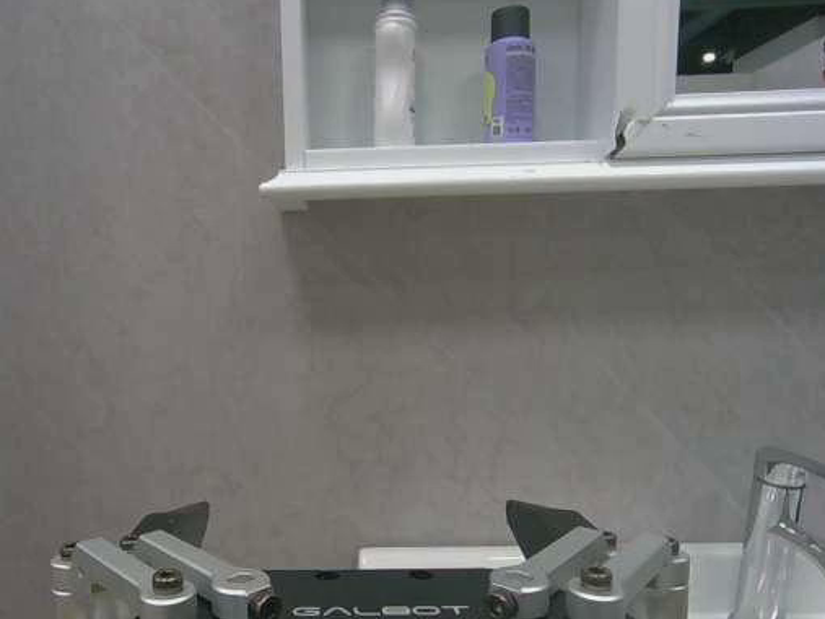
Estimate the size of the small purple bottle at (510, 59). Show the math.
True size ~ 11.9 cm
Opposite edges: (510, 7), (510, 142)
Apparent size = 142 - 7 = 135 px
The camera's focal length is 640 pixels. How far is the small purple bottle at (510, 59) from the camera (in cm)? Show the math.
Depth = focal length * true size / apparent size = 640 * 11.9 / 135 = 56.4 cm
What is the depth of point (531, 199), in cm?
64.5
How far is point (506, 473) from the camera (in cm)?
69.0
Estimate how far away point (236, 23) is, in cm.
63.8
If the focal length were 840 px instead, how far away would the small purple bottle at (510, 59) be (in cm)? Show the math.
Depth = focal length * true size / apparent size = 840 * 11.9 / 135 = 74.0 cm
